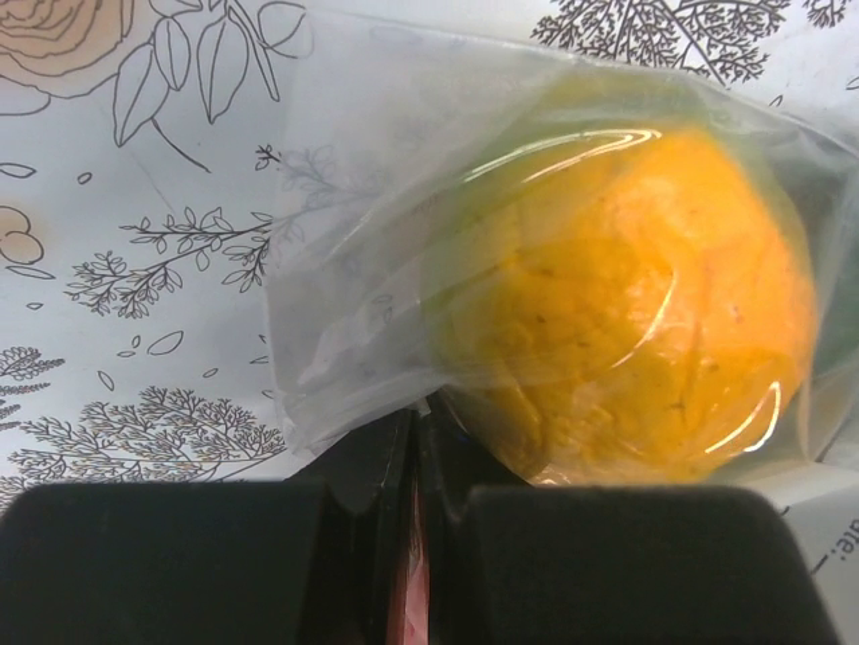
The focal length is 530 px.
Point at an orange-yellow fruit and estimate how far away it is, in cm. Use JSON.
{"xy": [622, 316], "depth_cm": 9.9}
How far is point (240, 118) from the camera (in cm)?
9.5
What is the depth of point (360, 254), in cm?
11.8
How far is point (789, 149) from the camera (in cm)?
11.5
